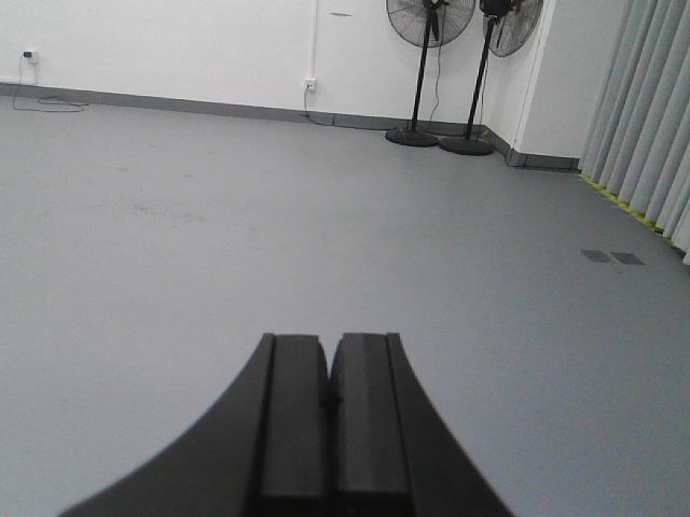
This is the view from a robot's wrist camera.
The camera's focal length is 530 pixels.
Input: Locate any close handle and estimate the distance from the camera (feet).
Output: I don't see the close handle anywhere in the frame.
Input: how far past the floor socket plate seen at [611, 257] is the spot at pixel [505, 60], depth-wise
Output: 5ft
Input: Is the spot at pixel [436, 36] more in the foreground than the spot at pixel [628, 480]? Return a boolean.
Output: False
